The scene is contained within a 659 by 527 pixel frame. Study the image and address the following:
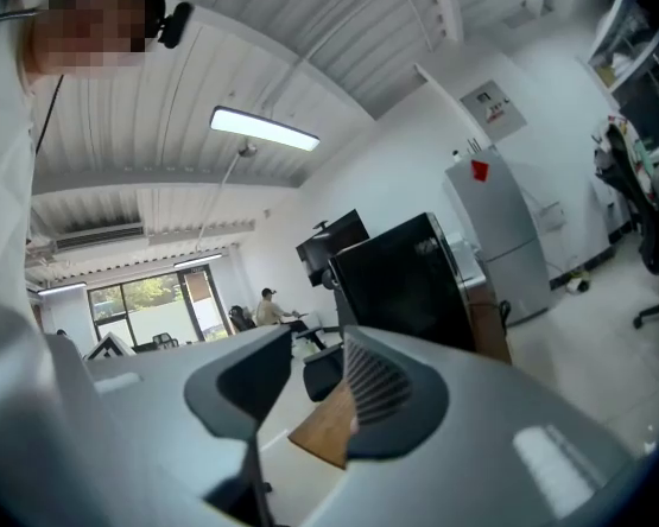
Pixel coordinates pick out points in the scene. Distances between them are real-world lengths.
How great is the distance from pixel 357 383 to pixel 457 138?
2386mm

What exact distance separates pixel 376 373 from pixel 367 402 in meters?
0.025

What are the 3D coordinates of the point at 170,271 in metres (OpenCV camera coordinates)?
(-4.195, 0.321, 3.720)

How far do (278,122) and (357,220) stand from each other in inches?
53.56

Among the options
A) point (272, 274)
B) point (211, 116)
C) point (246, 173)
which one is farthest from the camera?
point (272, 274)

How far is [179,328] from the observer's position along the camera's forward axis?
3.715m

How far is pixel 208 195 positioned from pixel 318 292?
252.5 centimetres

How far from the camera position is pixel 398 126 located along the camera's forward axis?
1.794 meters

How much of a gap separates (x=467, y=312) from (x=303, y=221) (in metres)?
2.990

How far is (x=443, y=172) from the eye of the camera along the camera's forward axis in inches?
65.14

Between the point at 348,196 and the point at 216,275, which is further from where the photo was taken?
the point at 216,275

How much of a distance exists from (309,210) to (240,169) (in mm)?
1332

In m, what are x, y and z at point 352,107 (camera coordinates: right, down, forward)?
(0.298, -1.792, 1.609)

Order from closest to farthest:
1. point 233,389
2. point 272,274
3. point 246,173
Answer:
point 233,389 → point 246,173 → point 272,274

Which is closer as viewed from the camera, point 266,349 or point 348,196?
point 266,349

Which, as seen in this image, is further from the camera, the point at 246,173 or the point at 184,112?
the point at 246,173

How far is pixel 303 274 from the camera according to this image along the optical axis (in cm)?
343.6

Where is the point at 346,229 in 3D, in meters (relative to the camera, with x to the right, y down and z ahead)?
(0.214, -0.426, 2.218)

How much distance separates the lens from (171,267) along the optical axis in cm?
371.3

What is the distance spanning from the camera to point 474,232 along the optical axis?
4.128 ft

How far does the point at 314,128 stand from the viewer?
6.314ft

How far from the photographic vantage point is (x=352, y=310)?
0.669 meters

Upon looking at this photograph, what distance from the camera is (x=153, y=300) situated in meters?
3.369
